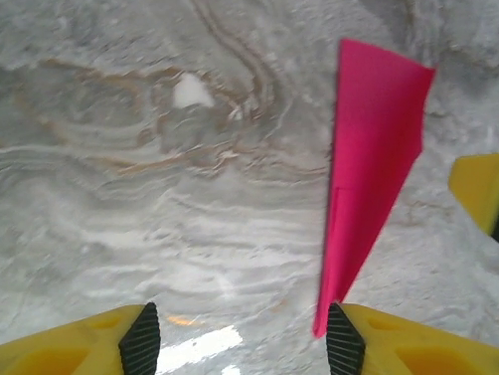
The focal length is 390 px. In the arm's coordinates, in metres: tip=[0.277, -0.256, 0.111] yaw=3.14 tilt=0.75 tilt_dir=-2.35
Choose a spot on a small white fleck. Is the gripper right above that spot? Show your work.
Small white fleck: pixel (192, 92)
Where the gripper would land: (123, 268)
Offset right in the image ~ 0.032 m
Offset up in the image ~ 0.085 m
Image right, in the arm's axes = (cos(yaw), sin(yaw)) = (cos(3.14), sin(3.14)) = (-1.000, 0.002)
Image up, in the arm's axes = (-sin(yaw), cos(yaw)) = (-0.002, -1.000)
Move = offset right * image right + offset up * image up = 0.032 * (-1.000, 0.002) + 0.085 * (-0.002, -1.000) = (-0.032, -0.085) m
Goal = tip + move = (0.277, -0.256) + (-0.032, -0.085) = (0.245, -0.341) m
Length of the move = sqrt((-0.032)**2 + (-0.085)**2) = 0.091 m
Lined up (within 0.02 m)? 0.091 >= 0.02, so no
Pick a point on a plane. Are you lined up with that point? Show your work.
Plane: pixel (372, 163)
Where the gripper would land: (123, 268)
Offset right in the image ~ 0.168 m
Offset up in the image ~ 0.056 m
Image right, in the arm's axes = (cos(yaw), sin(yaw)) = (cos(3.14), sin(3.14)) = (-1.000, 0.002)
Image up, in the arm's axes = (-sin(yaw), cos(yaw)) = (-0.002, -1.000)
Move = offset right * image right + offset up * image up = 0.168 * (-1.000, 0.002) + 0.056 * (-0.002, -1.000) = (-0.168, -0.056) m
Goal = tip + move = (0.277, -0.256) + (-0.168, -0.056) = (0.109, -0.312) m
Length of the move = sqrt((-0.168)**2 + (-0.056)**2) = 0.177 m
Lined up (within 0.02 m)? 0.177 >= 0.02, so no
